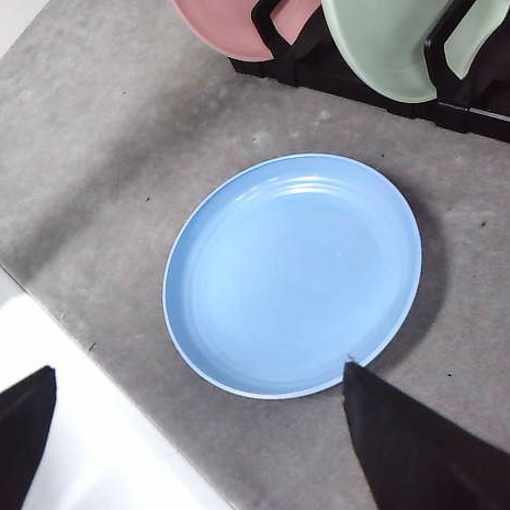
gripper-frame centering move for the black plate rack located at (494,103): Right: 21.4 cm / up: 4.9 cm
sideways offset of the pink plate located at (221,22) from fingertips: Right: 2.0 cm
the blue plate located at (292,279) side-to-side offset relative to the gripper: Right: 7.1 cm
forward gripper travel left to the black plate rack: 27.4 cm
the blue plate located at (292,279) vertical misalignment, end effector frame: Down: 7.8 cm
